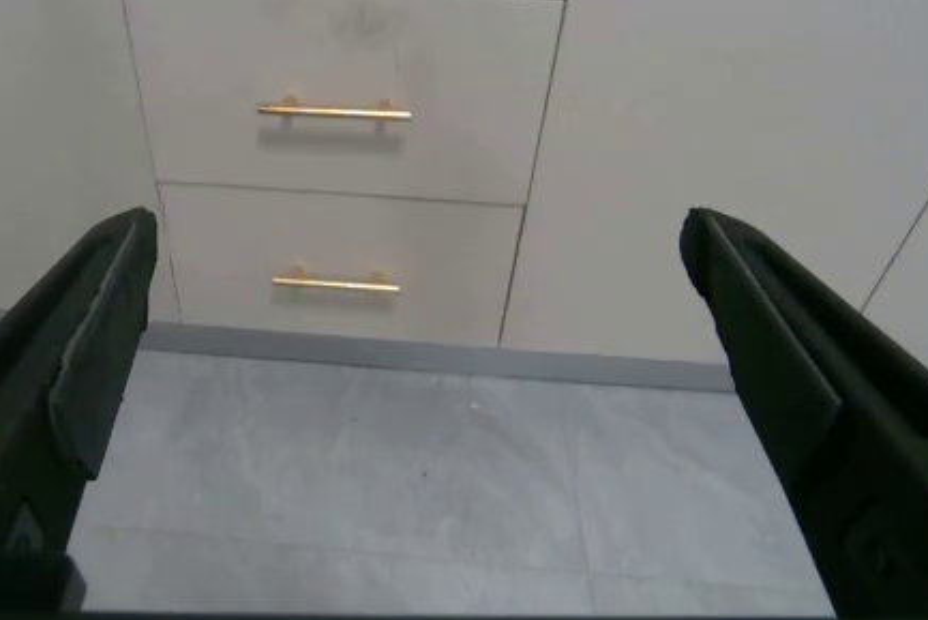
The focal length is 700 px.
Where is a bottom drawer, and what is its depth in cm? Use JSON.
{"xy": [367, 243], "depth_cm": 83.1}
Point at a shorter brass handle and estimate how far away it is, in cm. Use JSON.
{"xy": [296, 277], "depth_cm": 87.5}
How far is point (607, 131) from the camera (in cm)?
72.1
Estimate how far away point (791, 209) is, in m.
0.774
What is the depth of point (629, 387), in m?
0.988
